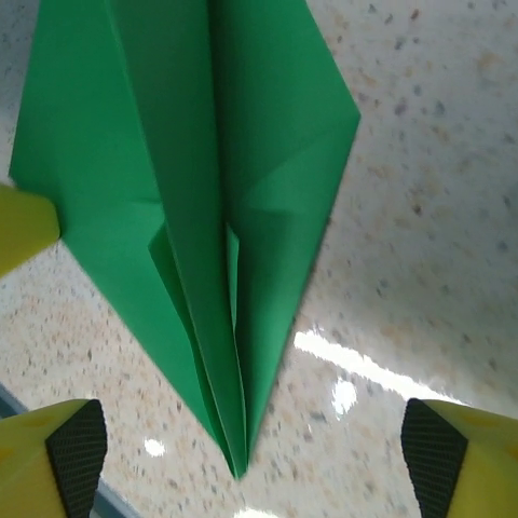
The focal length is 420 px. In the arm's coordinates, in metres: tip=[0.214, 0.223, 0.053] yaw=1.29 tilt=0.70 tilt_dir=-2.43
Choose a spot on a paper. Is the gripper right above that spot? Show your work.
Paper: at (187, 128)
Spot straight below the gripper: (339, 362)
Error right in the picture ≈ -0.035 m
Error up in the picture ≈ 0.070 m
Picture right, in the arm's axes = (cos(yaw), sin(yaw)) = (cos(1.29), sin(1.29)) = (0.277, 0.961)
Picture up, in the arm's axes = (-sin(yaw), cos(yaw)) = (-0.961, 0.277)
Move = error right · picture right + error up · picture up = -0.035 · (0.277, 0.961) + 0.070 · (-0.961, 0.277) = (-0.077, -0.014) m
Goal = tip + move = (0.214, 0.223) + (-0.077, -0.014) = (0.137, 0.209) m
Distance to move = √((-0.077)² + (-0.014)²) = 0.078 m
Lined up (within 0.02 m)? 0.078 ≥ 0.02, so no
